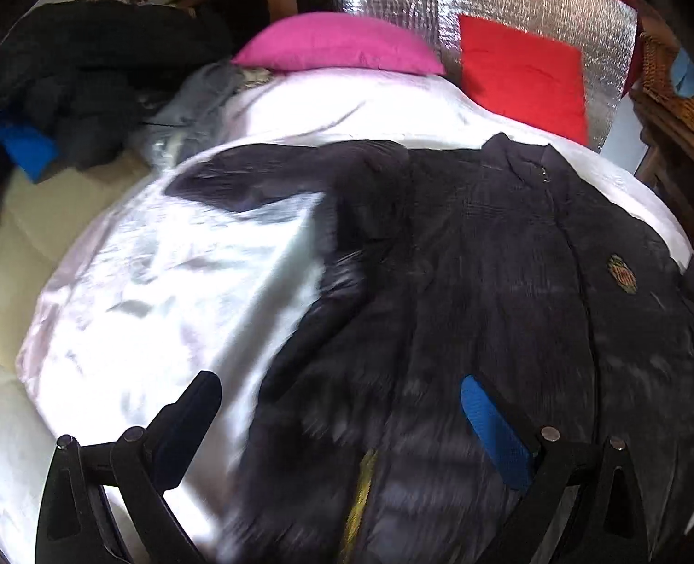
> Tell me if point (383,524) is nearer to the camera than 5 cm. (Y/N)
N
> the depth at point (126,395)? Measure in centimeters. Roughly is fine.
18 cm
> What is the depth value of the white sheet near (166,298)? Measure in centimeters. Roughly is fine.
24 cm
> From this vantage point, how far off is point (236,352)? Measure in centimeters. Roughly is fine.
19 cm
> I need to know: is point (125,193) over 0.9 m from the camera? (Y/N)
N
